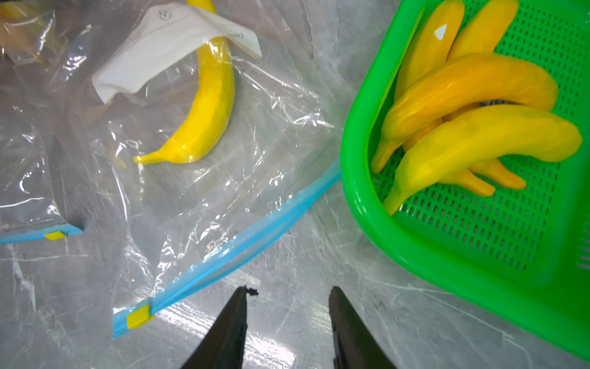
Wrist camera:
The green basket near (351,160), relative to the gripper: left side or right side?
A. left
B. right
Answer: B
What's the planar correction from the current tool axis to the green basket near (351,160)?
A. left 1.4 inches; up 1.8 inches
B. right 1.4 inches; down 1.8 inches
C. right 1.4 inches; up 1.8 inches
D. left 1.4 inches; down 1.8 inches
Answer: C
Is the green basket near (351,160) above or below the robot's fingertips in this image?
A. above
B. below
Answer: A
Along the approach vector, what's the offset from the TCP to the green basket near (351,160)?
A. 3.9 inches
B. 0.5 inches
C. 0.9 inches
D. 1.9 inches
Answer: D
